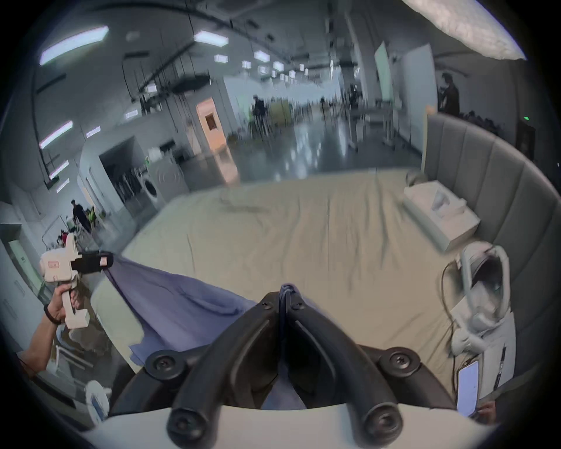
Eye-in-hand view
Estimate how far from the lens the point at [317, 319] is. Answer in meters. No need to be exact. Use a full sentence. -> The camera is separated from the point at [317, 319] by 0.07 metres.
Estimate depth: the point at [254, 251]. Answer in meters. No need to be exact. Use a full sentence. -> The point at [254, 251] has a depth from the camera of 0.60 metres.
Tell me: the point at [395, 214] or the point at [314, 194], which is nearer the camera? Use a full sentence. -> Of the point at [395, 214] and the point at [314, 194], the shallower in depth is the point at [395, 214].
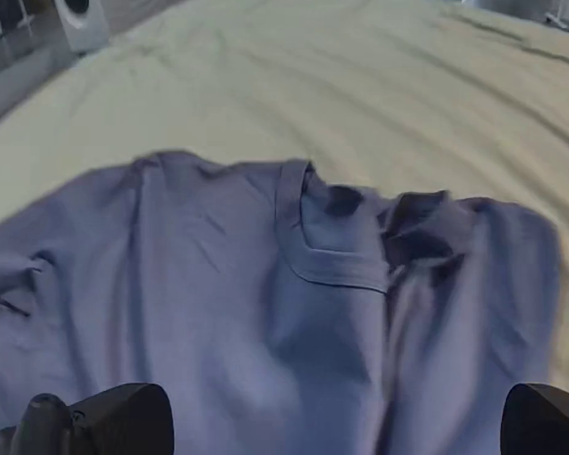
Estimate how far from the lens the point at [179, 412] is. Answer in meters. No need to be exact. Use a full sentence. -> The camera is separated from the point at [179, 412] by 0.16 metres.
Estimate depth: the point at [200, 110]. Answer in meters. No need to be exact. Use a full sentence. -> The point at [200, 110] has a depth from the camera of 0.35 metres.
Tell me: the point at [343, 151] or the point at [78, 454], which is nearer the camera? Use a full sentence. -> Of the point at [343, 151] and the point at [78, 454], the shallower in depth is the point at [78, 454].
